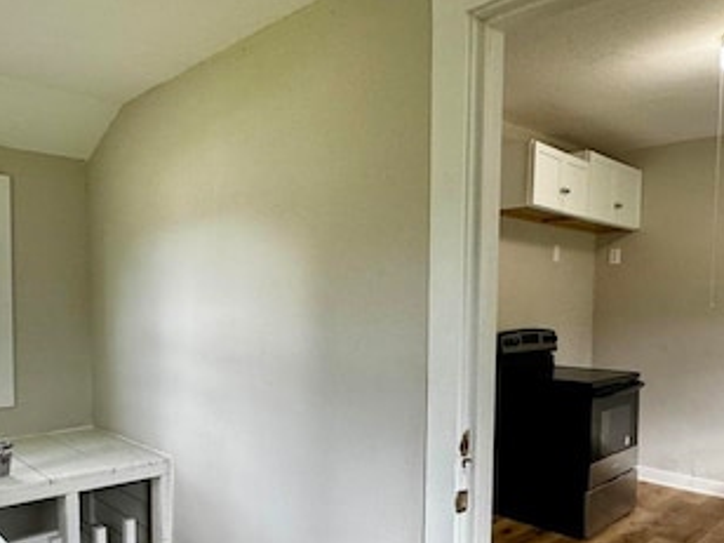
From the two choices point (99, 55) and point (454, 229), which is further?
point (99, 55)

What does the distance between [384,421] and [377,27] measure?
0.99 m

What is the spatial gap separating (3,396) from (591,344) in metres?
3.78

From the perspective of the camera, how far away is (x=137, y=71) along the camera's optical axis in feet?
7.11

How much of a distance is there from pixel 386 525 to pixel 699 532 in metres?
2.56

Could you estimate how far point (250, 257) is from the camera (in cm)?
186

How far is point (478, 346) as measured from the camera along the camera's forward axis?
4.40 ft

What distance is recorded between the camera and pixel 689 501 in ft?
12.1

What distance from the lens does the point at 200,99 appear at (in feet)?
6.84

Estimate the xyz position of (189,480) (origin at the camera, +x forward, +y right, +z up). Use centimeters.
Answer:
(207, -66, -80)

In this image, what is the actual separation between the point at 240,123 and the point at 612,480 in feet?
8.95

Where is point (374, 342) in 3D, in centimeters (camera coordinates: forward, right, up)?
(150, 2, -19)

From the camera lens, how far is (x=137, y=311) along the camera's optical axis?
238 centimetres

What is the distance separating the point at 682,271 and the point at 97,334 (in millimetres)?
3606

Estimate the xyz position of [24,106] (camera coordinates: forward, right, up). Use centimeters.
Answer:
(235, -141, 67)

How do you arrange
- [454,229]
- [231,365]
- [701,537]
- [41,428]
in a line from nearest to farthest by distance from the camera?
[454,229] < [231,365] < [41,428] < [701,537]

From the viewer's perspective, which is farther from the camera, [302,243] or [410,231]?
[302,243]

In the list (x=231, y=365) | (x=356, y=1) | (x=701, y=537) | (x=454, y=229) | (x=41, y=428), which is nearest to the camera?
(x=454, y=229)

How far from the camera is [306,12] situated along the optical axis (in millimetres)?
1734

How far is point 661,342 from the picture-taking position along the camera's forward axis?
13.6ft

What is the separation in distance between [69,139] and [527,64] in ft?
6.66

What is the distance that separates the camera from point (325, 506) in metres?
1.59
